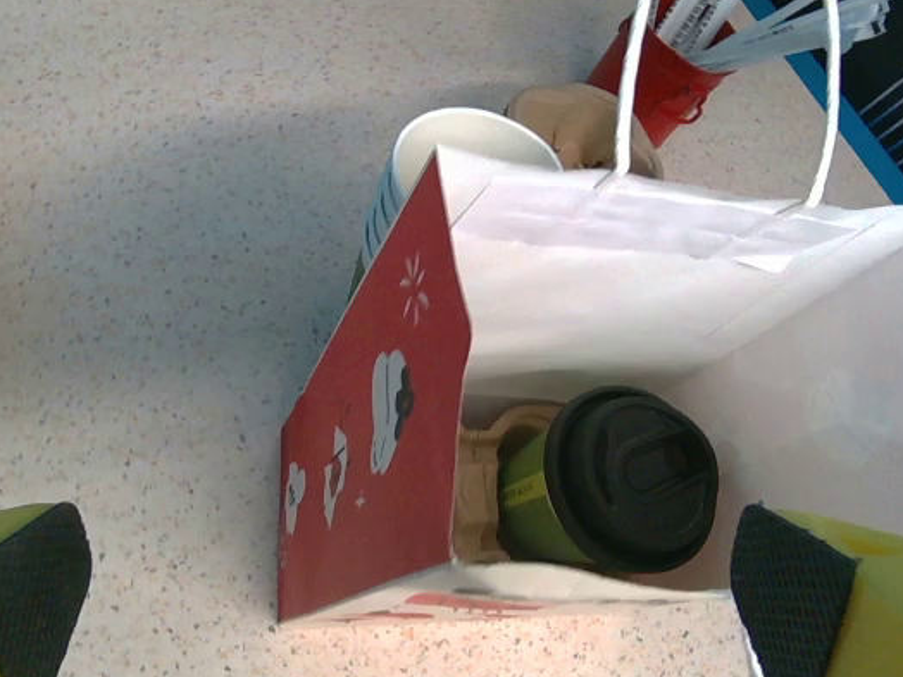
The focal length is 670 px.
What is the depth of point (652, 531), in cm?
29.9
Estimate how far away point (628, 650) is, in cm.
40.3
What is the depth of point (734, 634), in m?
0.43
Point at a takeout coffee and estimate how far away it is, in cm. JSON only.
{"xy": [616, 486], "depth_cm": 30.1}
